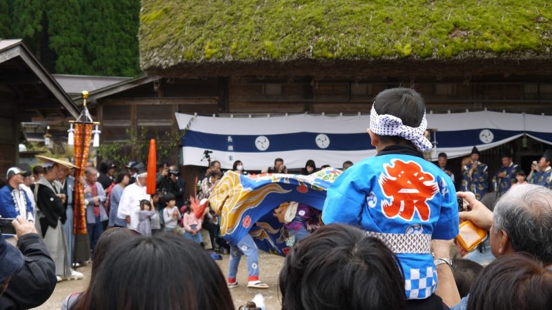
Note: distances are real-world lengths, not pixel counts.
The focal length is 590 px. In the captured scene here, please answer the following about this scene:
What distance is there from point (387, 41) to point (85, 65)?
14.9m

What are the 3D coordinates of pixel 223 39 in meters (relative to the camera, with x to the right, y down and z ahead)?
(-1.00, -2.22, 11.30)

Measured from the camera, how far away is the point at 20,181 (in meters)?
7.41

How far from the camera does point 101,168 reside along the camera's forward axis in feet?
36.3

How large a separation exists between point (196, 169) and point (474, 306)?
10462 millimetres

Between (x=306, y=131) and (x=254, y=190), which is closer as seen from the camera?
(x=254, y=190)

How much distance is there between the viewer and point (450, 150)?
11711 mm

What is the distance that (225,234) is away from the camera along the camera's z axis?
274 inches

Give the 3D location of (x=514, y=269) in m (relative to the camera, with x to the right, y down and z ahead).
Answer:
(0.72, 0.35, 1.78)

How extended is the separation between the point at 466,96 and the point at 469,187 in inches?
78.7

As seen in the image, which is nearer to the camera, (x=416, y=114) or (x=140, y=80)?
(x=416, y=114)

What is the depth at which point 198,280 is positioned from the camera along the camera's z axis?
4.50 feet

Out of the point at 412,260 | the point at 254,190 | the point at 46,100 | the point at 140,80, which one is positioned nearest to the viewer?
the point at 412,260

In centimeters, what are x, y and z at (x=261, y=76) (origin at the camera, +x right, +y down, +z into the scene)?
(-28, -159, 1179)

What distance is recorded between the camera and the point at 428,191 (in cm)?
259

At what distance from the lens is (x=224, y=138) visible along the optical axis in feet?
38.7

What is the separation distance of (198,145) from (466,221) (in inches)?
367

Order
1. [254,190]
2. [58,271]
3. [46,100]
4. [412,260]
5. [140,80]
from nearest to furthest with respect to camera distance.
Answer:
[412,260], [254,190], [58,271], [46,100], [140,80]

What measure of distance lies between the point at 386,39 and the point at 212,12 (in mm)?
3673

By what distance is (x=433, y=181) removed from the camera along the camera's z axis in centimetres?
262

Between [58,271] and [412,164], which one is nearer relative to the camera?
[412,164]

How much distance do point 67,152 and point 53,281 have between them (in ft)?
62.1

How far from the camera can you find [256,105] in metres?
12.1
